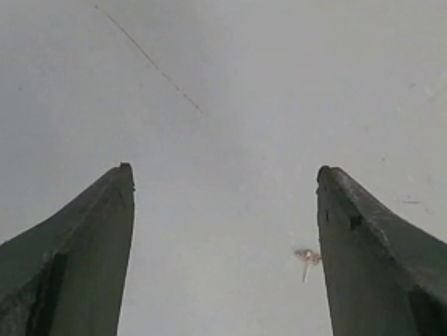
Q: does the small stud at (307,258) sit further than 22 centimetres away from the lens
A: yes
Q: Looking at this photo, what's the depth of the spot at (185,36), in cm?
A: 26.8 centimetres
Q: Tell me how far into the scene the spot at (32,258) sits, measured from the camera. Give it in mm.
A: 92 millimetres
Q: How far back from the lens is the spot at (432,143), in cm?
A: 28.3 centimetres
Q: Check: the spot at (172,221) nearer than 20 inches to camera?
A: yes
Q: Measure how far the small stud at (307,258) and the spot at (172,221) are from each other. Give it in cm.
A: 6.4 centimetres
